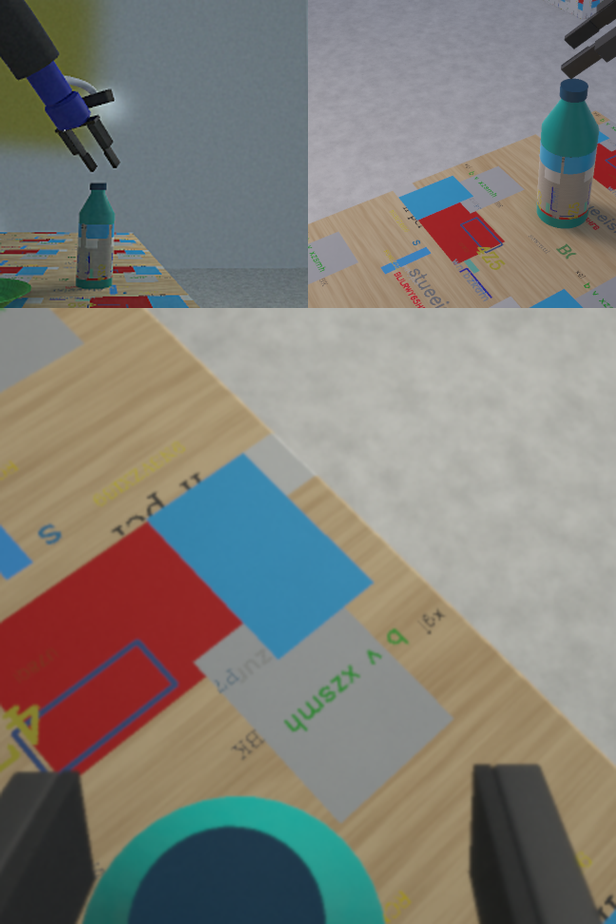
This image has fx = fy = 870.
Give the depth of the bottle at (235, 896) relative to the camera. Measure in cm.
13.4 centimeters

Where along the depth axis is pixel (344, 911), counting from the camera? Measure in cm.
16.8 centimeters

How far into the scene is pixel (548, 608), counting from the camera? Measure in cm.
135.8 centimeters

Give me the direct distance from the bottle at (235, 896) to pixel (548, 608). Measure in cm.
128.5 centimeters

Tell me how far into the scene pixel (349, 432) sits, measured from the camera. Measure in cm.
147.4 centimeters

